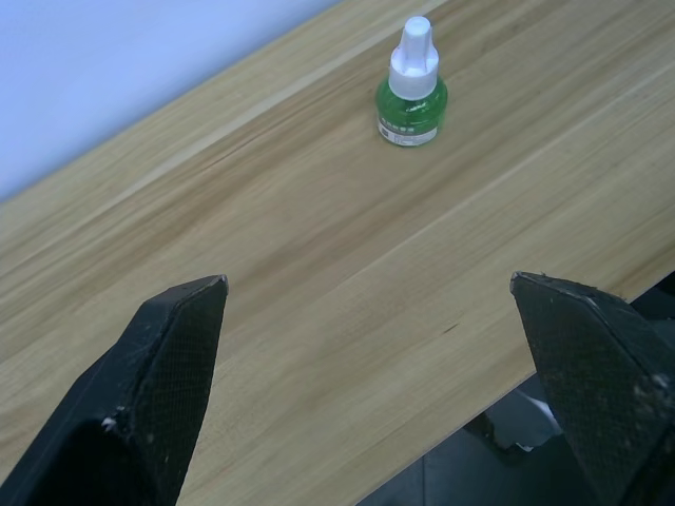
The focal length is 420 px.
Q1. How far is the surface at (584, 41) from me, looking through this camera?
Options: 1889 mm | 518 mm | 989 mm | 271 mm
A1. 271 mm

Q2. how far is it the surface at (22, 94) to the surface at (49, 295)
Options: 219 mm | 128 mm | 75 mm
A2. 128 mm

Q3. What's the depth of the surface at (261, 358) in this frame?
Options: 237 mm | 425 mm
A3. 237 mm

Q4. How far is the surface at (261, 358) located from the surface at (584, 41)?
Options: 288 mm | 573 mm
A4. 288 mm

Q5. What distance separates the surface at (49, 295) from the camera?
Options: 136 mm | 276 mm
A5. 276 mm

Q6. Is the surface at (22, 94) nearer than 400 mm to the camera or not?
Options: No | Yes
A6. Yes

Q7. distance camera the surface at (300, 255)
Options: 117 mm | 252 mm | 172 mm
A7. 252 mm

